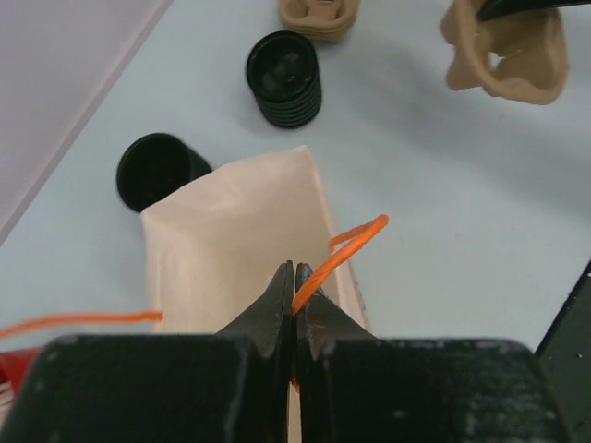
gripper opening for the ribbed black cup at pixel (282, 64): 0.084 m
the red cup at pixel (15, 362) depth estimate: 0.365 m
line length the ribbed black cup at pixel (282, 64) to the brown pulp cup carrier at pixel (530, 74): 0.275 m
